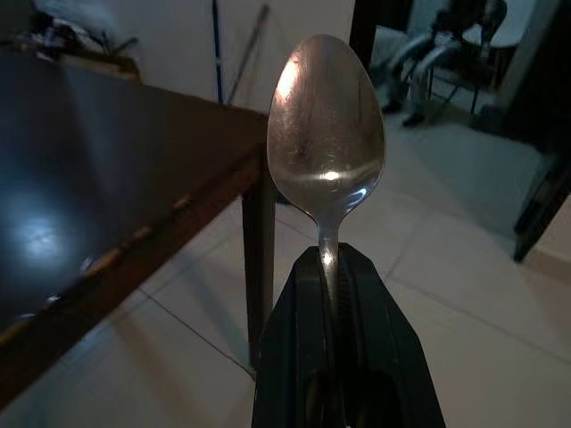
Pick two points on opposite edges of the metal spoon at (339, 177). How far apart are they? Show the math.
Actual size ≈ 3.6 cm
Edges: (273, 177), (378, 177)
Size in pixels = 378 − 273 = 105 px
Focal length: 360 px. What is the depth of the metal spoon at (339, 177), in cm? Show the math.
Depth = focal length × actual size / size in pixels = 360 × 3.6 / 105 = 12.3 cm
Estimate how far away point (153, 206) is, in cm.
29.6
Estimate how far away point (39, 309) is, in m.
0.211
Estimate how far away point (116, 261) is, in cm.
24.9
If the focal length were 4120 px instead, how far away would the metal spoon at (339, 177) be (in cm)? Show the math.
Depth = focal length × actual size / size in pixels = 4120 × 3.6 / 105 = 141.3 cm
